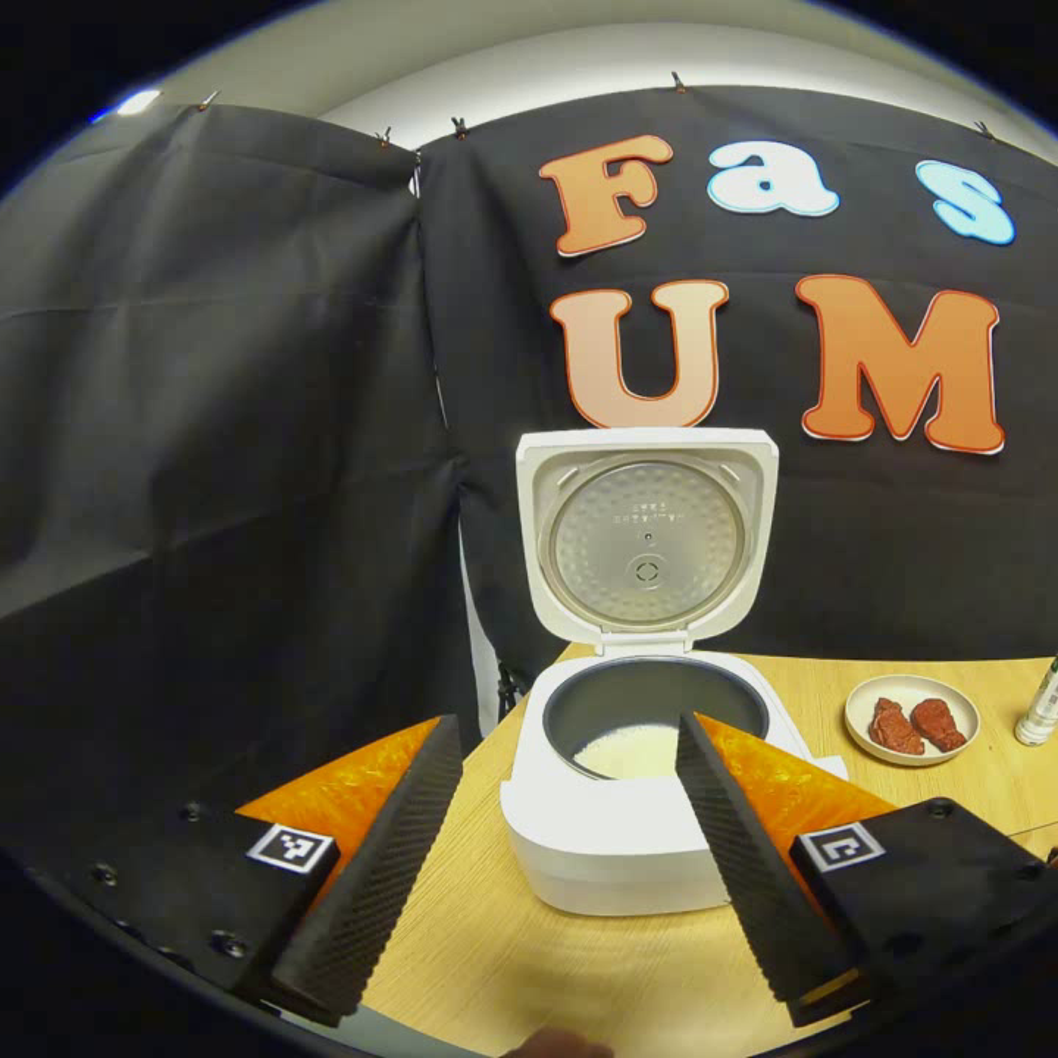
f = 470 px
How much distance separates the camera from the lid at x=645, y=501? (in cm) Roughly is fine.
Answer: 42 centimetres
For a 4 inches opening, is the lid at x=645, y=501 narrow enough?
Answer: nope
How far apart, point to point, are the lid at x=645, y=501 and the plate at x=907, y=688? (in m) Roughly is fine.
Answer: 0.51 metres
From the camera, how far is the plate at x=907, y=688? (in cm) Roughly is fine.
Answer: 51 centimetres
